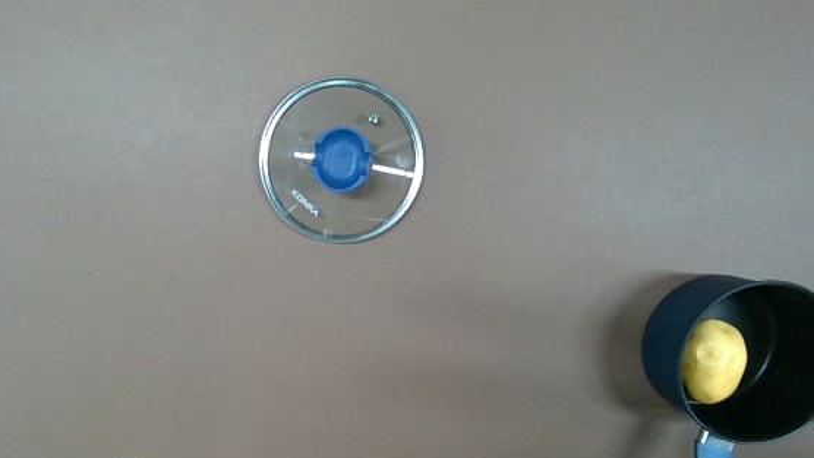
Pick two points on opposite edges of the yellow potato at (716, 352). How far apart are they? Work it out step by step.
Physical size ≈ 8.9 cm
Edge pixels: (698, 399), (729, 323)
Apparent size = sqrt((729 - 698)^2 + (399 - 323)^2) = 82 px
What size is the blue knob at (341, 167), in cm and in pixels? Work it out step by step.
Physical size ≈ 6.0 cm
Edge pixels: (341, 128), (341, 190)
Apparent size = 190 - 128 = 62 px
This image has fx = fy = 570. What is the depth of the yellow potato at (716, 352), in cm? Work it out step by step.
Depth = focal length * physical size / apparent size = 570 * 8.9 / 82 = 61.9 cm
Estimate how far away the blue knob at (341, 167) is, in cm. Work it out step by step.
Depth = focal length * physical size / apparent size = 570 * 6.0 / 62 = 55.2 cm
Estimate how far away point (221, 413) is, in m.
0.64
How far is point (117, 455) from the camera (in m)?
0.64
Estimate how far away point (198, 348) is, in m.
0.63
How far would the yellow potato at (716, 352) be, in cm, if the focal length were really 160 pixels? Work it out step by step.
Depth = focal length * physical size / apparent size = 160 * 8.9 / 82 = 17.4 cm
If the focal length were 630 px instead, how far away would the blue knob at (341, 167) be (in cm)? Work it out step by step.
Depth = focal length * physical size / apparent size = 630 * 6.0 / 62 = 61.0 cm
